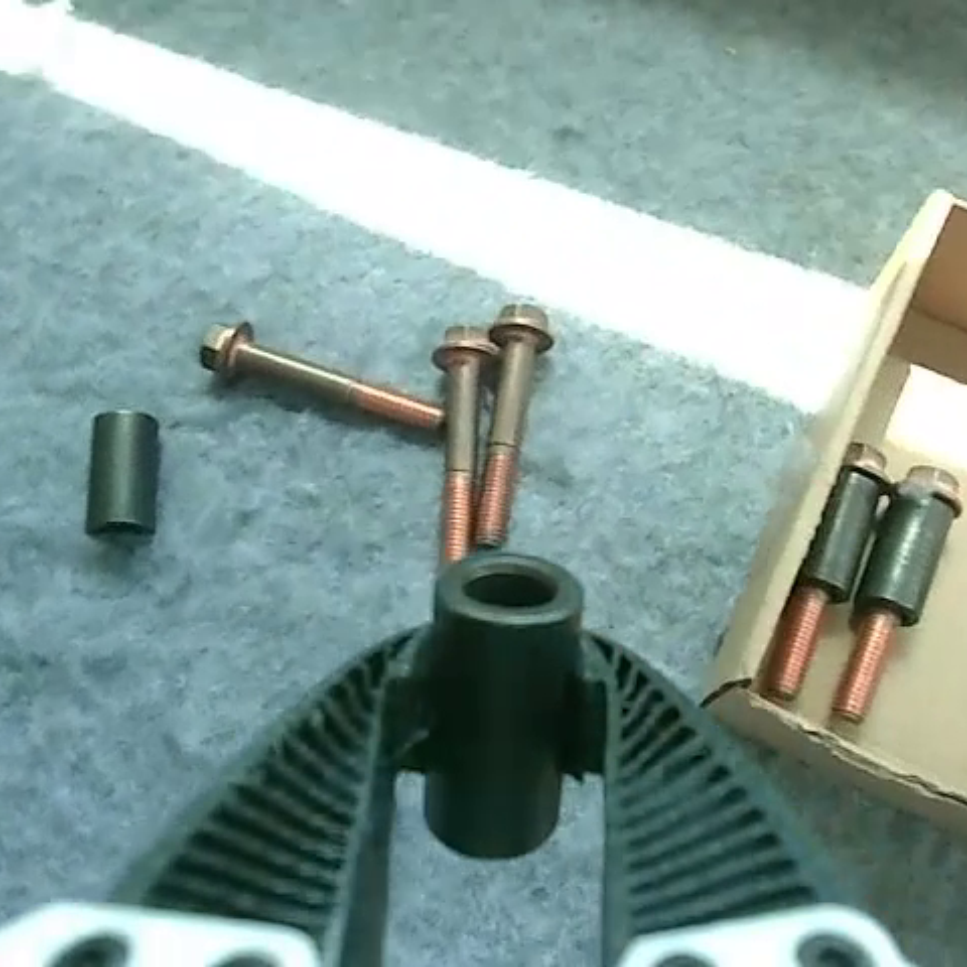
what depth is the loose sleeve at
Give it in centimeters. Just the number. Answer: 25.0
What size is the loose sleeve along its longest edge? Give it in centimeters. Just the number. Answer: 3.5
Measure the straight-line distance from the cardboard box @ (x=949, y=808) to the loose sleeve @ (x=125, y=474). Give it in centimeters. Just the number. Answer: 22.2
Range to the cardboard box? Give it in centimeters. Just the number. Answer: 20.0
